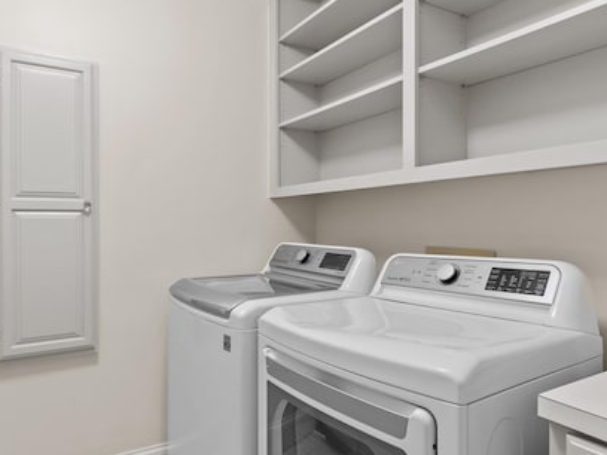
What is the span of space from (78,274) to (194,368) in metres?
0.65

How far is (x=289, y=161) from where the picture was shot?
7.70 feet

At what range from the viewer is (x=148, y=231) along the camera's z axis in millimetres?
1971

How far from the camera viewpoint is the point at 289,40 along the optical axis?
2313 mm

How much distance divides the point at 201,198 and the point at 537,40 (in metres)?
1.46

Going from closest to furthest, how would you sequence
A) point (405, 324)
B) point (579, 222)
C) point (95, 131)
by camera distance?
point (405, 324)
point (579, 222)
point (95, 131)

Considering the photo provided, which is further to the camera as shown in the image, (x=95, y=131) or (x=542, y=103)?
(x=95, y=131)

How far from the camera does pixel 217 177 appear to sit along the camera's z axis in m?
2.18

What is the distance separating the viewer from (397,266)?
1.62m

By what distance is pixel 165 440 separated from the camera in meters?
2.01

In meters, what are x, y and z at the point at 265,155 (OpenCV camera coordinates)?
(-0.21, -0.38, 2.35)

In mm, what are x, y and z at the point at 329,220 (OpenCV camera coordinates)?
(129, -36, 2447)

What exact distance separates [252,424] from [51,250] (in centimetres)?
106

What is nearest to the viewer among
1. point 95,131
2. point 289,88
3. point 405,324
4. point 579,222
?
point 405,324

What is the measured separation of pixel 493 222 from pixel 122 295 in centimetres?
154

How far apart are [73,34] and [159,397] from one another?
1657 mm

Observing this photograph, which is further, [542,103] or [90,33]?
[90,33]

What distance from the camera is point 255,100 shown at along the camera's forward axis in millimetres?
2310

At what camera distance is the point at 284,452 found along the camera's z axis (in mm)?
1226

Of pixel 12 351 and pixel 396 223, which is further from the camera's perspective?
pixel 396 223

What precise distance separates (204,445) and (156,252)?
2.89 feet

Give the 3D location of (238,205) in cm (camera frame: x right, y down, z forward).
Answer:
(-34, -11, 225)

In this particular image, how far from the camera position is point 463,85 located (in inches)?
68.1
